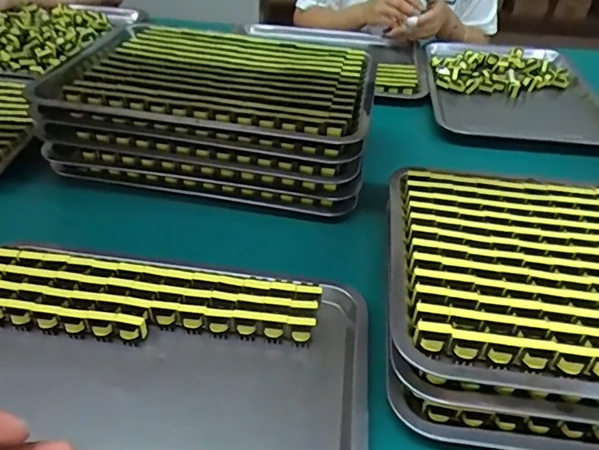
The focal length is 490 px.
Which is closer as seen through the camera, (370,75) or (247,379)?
(247,379)

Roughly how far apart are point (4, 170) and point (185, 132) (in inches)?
9.66

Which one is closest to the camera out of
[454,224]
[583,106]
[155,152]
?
[454,224]

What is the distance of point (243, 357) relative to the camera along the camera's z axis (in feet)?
1.418

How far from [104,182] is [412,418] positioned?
44.9 cm

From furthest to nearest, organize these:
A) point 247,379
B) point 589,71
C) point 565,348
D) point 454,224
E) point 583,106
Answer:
point 589,71
point 583,106
point 454,224
point 247,379
point 565,348

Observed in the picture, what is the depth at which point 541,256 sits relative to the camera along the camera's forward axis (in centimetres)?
44.1

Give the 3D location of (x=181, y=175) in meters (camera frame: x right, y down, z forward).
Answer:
(-0.141, -0.059, 0.584)

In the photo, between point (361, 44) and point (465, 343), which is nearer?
point (465, 343)

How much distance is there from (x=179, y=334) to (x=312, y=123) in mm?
252

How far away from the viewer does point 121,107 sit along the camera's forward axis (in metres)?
0.530

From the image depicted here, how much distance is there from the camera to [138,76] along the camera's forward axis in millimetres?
585

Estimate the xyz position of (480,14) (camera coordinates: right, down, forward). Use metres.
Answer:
(0.426, -0.495, 1.151)

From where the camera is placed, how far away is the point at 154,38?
700 mm

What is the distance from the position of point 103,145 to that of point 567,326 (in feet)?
1.657

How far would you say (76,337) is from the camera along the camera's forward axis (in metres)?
0.425

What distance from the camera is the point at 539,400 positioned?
1.163 feet

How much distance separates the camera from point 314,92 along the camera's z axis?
57.1 centimetres

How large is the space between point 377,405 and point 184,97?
374mm

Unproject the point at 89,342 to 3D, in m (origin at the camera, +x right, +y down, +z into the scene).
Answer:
(-0.183, 0.103, 0.426)

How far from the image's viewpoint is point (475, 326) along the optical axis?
36.7cm

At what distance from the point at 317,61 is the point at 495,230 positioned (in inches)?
13.24

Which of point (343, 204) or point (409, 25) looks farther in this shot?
point (409, 25)
